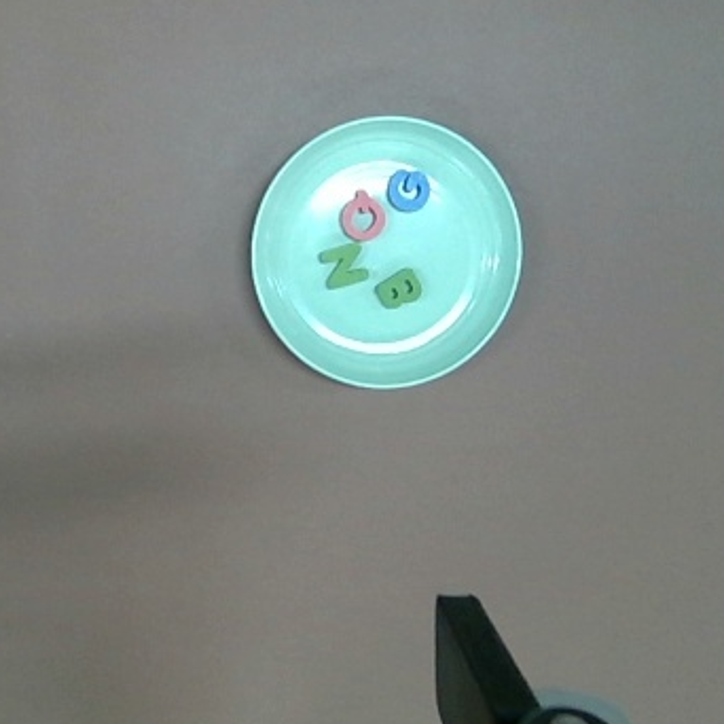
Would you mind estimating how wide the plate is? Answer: 196 millimetres
